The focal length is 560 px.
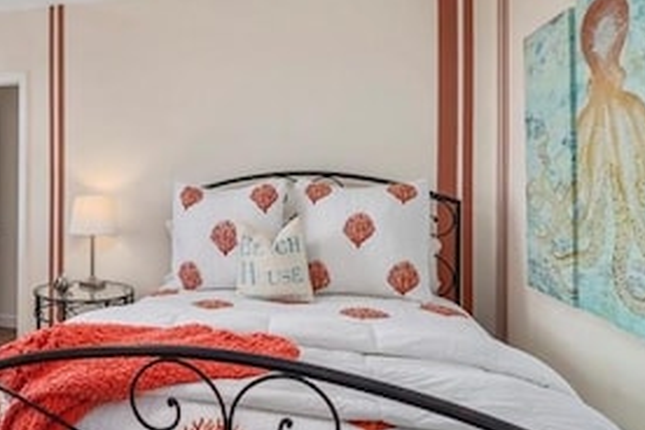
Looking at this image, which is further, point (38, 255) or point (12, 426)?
point (38, 255)

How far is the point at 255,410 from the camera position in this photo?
132 centimetres

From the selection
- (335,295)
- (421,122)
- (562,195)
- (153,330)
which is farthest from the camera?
(421,122)

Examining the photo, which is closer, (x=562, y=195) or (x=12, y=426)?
(x=12, y=426)

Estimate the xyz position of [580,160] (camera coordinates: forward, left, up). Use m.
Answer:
(2.05, -0.84, 0.20)

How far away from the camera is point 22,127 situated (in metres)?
3.45

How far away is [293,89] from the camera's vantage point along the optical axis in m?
3.23

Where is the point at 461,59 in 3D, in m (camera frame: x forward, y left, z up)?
(3.12, -0.72, 0.86)

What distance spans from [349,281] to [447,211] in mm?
860

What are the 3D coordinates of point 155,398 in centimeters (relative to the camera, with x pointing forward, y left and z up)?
(133, 41, -43)

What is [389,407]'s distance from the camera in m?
1.30

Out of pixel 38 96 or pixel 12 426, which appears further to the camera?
pixel 38 96

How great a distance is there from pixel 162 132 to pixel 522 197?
6.66 feet

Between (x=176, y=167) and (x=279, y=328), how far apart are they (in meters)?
1.76

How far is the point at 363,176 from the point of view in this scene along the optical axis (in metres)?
3.21

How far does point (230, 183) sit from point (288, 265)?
0.95 meters

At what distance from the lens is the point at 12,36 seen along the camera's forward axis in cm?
342

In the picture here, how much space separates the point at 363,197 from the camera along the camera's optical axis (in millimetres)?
2722

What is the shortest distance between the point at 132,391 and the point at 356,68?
241 cm

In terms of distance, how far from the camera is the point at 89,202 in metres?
3.18

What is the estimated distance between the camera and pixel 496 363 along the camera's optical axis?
1.72 meters

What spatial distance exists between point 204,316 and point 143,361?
0.68 metres

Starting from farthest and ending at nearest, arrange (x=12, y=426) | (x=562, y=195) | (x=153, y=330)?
1. (x=562, y=195)
2. (x=153, y=330)
3. (x=12, y=426)
